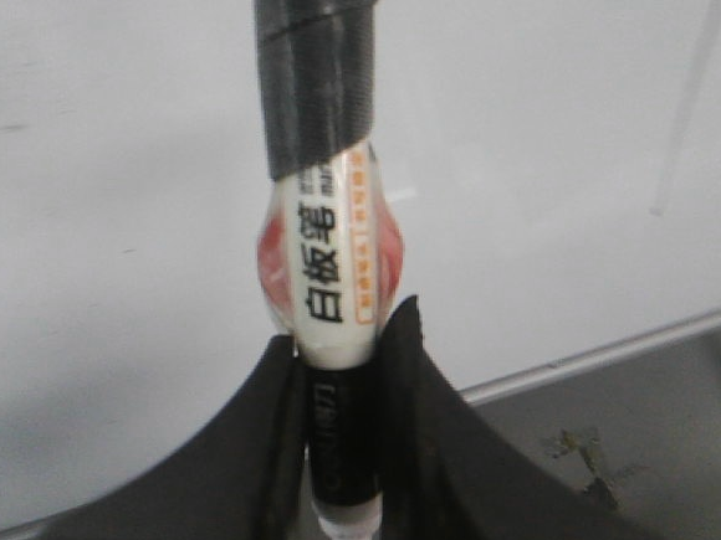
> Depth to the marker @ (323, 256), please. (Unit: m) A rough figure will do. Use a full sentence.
The z-distance from the camera to the marker @ (323, 256) is 0.09 m.
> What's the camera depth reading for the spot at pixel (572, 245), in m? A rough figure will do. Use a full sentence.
The camera is separated from the spot at pixel (572, 245) by 0.32 m.
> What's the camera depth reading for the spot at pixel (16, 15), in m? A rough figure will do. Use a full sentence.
Looking through the camera, the spot at pixel (16, 15) is about 0.18 m away.
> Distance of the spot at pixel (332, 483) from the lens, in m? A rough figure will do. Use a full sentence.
In this image, the depth of the spot at pixel (332, 483) is roughly 0.11 m.
